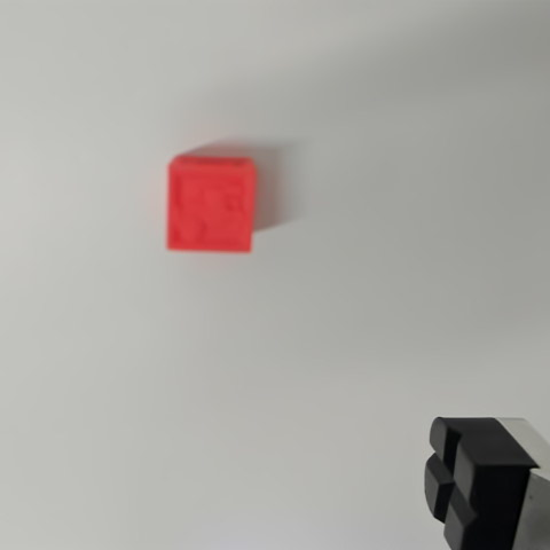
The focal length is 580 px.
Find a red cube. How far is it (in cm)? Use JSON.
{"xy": [210, 188], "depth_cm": 35.5}
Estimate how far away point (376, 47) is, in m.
0.377
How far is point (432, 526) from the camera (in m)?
0.479
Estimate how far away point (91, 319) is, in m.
0.430
